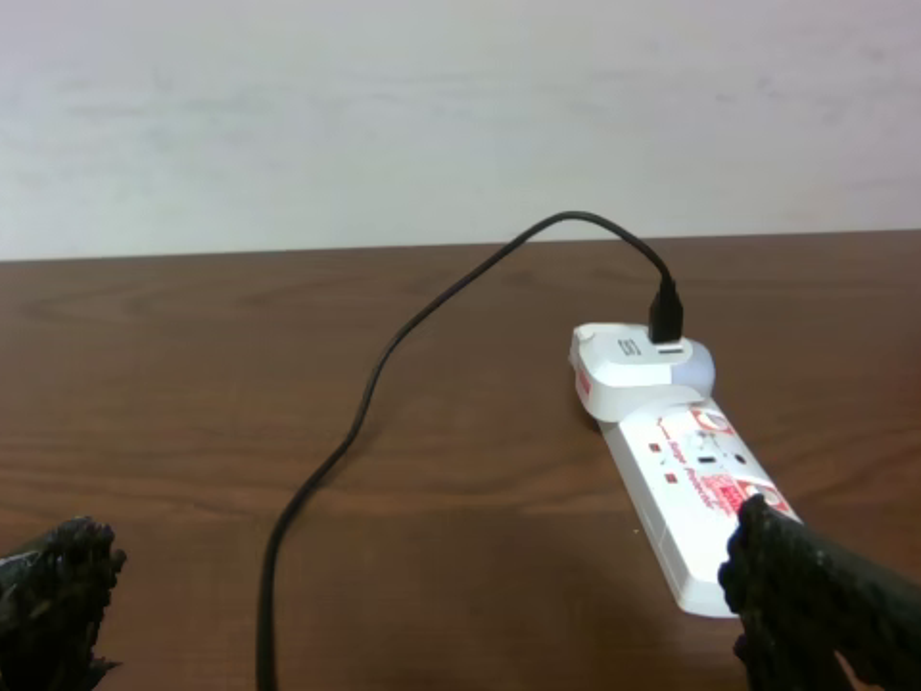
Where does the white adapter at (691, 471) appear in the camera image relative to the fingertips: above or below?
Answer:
above
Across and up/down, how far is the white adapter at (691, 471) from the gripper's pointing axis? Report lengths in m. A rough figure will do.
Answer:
right 0.14, then down 0.11
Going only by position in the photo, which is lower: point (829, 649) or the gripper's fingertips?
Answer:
point (829, 649)
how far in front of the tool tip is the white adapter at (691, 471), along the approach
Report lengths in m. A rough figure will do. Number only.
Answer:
0.18
